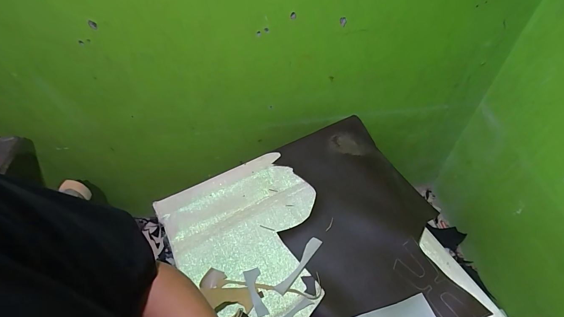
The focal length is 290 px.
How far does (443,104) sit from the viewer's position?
109.5cm

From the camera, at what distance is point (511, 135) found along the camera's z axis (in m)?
0.984

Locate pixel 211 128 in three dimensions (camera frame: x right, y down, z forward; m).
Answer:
(-0.275, -0.117, 1.161)

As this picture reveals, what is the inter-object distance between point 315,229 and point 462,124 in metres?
0.847

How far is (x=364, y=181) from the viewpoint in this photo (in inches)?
31.79

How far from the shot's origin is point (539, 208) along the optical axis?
915 mm

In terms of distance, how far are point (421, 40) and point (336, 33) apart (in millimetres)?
268

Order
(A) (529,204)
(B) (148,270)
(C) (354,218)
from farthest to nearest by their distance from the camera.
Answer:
(A) (529,204)
(C) (354,218)
(B) (148,270)

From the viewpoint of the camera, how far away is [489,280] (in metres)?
1.158

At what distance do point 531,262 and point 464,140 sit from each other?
51.1 centimetres

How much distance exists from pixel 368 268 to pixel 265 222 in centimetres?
28.6

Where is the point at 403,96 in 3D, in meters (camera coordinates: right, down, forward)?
(0.442, -0.224, 1.050)

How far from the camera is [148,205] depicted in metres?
1.410

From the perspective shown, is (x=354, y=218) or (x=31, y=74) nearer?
(x=354, y=218)

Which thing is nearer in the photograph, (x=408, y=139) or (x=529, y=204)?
(x=529, y=204)

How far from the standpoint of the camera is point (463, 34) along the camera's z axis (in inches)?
34.28

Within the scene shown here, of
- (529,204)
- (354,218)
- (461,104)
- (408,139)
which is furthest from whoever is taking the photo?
(408,139)

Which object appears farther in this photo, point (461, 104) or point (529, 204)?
point (461, 104)

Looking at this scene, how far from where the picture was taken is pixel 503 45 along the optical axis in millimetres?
912

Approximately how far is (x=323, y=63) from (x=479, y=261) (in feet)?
3.530

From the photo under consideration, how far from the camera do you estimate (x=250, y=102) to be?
1078 mm

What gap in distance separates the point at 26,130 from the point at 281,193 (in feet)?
3.263

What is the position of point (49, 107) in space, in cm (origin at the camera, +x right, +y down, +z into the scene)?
(-81.7, -17.8, 107.5)
